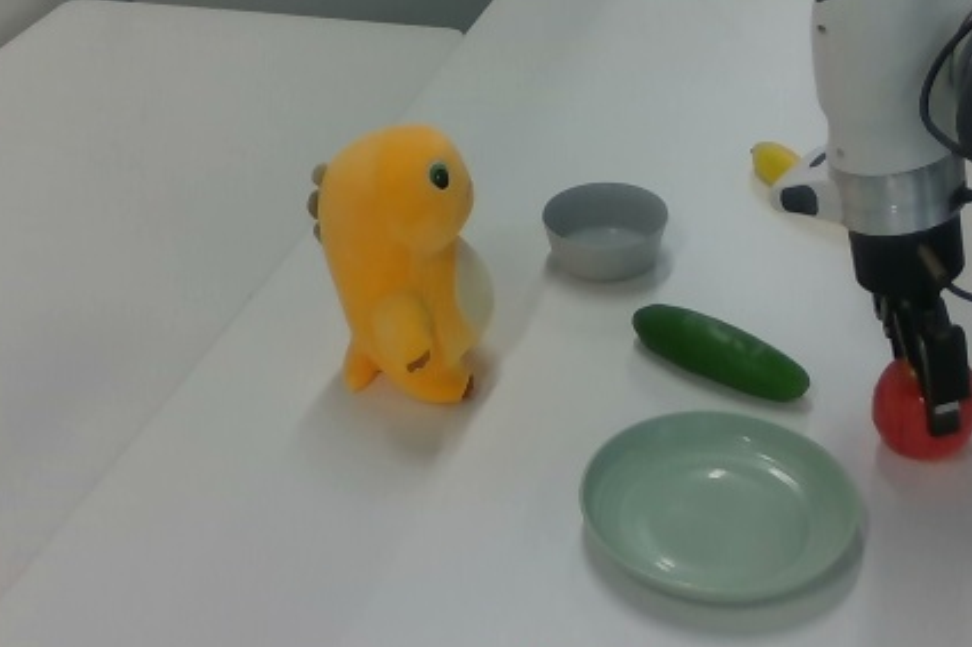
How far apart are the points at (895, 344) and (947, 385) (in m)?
0.09
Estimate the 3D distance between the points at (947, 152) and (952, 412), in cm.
19.9
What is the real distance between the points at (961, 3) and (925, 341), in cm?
22.7
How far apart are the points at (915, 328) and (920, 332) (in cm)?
0.4
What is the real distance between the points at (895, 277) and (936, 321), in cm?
4.3
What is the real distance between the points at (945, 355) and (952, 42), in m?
0.21
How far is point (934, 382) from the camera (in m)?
0.97
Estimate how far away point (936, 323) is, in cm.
97.0
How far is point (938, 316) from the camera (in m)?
0.97
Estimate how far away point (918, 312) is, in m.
0.98
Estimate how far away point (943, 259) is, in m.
0.96
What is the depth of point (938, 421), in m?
1.01
